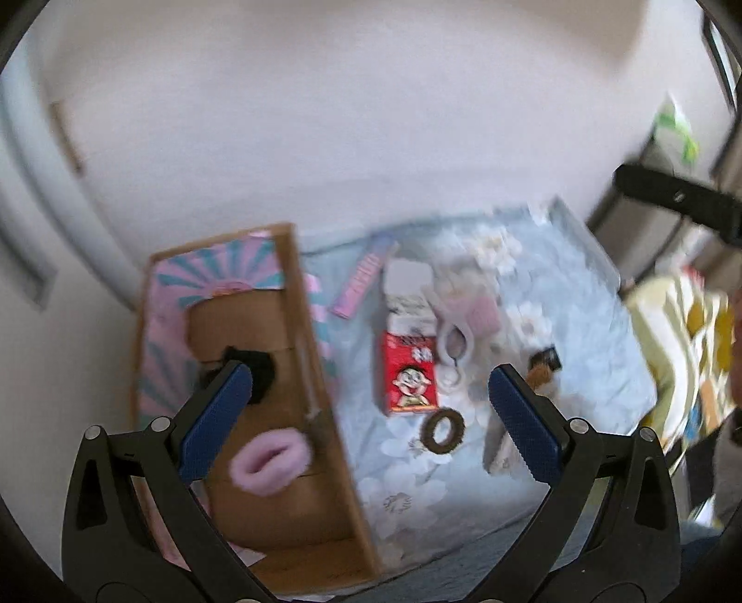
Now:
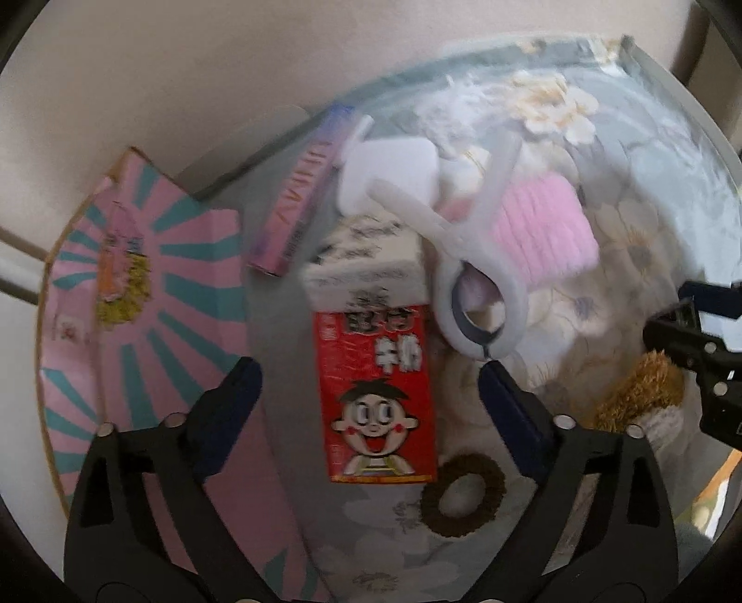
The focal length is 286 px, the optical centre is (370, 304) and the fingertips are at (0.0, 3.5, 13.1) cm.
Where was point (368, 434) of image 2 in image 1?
[410, 386]
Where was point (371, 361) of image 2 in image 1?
[410, 356]
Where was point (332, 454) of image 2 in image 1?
[392, 396]
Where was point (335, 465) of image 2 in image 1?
[393, 401]
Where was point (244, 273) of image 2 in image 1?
[326, 315]
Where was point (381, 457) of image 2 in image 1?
[415, 396]
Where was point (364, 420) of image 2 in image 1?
[408, 380]
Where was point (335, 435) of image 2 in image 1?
[394, 386]
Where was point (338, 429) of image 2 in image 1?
[396, 384]
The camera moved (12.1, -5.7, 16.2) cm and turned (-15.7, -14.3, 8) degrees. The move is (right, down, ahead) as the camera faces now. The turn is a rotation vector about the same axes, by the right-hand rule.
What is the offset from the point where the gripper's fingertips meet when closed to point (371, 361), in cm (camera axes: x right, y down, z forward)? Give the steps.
In image 1: (410, 356)
Lens distortion: small
With the camera's turn undone = (410, 356) rotated by (15.7, 14.3, -8) degrees = (488, 266)
Disparity in x = 488 − 371 = 117 px
Pixels from centre = 488 − 370 = 118 px
Depth = (focal length × move right − pixels from centre × move ahead) / disparity = (286 × 12.1 − 118 × 16.2) / 117 = (3460.6 − 1911.6) / 117 = 1549 / 117 = 13.2 cm
Right of the camera = (x − centre x) × depth / focal length = (371 − 370) × 13.2 / 286 = 0.0 cm
Down from the camera = (y − centre y) × depth / focal length = (361 − 304) × 13.2 / 286 = 2.6 cm
Offset = (right, down, depth) − fingertips = (0.0, 2.6, 13.2) − (0.0, 3.5, 13.1) = (0.0, -0.9, 0.1) cm
Would the fingertips close on that exact spot? yes
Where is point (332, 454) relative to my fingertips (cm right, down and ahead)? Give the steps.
In image 1: (392, 396)
Lens distortion: noticeable, but triangulation still works here
With the camera's turn undone = (392, 396) rotated by (15.7, 14.3, -8) degrees = (472, 308)
Disparity in y = 308 − 454 = -146 px
Pixels from centre = 308 − 304 = 4 px
Depth = (focal length × move down − pixels from centre × move ahead) / disparity = (286 × (-5.7) − 4 × 16.2) / (-146) = (-1630.2 − 64.8) / (-146) = -1695 / (-146) = 11.6 cm
Right of the camera ≈ -1.7 cm
Down from the camera ≈ 6.8 cm
Offset = (right, down, depth) − fingertips = (-1.7, 6.8, 11.6) − (0.0, 3.5, 13.1) = (-1.7, 3.3, -1.5) cm
Would the fingertips close on that exact spot? no
